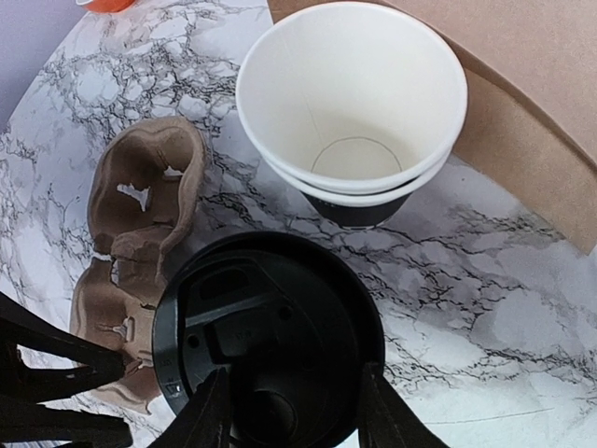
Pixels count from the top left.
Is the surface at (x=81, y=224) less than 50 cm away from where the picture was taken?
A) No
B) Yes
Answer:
B
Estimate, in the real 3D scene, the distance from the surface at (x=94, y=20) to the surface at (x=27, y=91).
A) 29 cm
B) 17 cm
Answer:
B
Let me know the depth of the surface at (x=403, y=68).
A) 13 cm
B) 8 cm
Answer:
A
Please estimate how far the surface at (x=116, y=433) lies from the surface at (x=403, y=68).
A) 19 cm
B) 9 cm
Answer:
A
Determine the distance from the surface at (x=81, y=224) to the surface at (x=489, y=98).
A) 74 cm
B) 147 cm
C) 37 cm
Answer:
C
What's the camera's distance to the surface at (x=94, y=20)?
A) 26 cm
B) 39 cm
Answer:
B
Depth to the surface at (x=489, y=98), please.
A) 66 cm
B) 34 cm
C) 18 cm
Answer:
C
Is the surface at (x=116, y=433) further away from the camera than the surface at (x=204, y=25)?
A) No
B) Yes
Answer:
A
